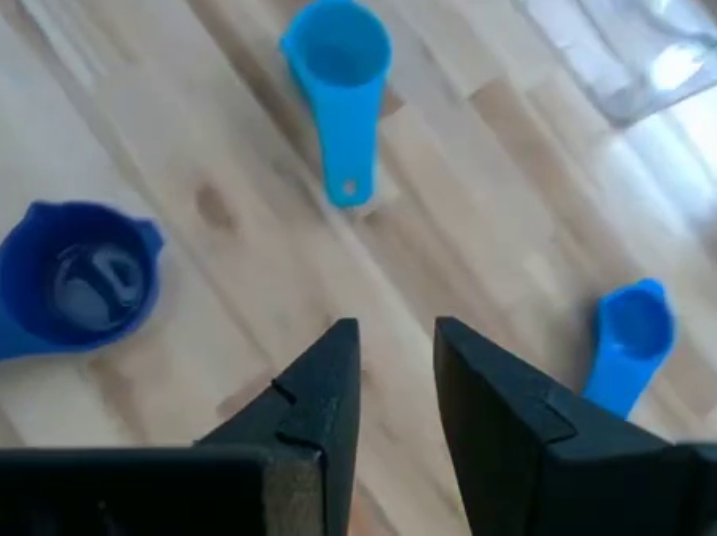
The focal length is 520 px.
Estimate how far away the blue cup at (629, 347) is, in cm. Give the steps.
True span ≈ 5.4 cm
Opposite edges: (592, 342), (670, 353)
Apparent span = √((670 − 592)² + (353 − 342)²) = 79 px
Depth = focal length × true span ÷ apparent span = 520 × 5.4 ÷ 79 = 35.5 cm
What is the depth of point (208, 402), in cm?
30.1
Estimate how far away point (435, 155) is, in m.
0.37
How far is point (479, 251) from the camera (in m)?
0.36
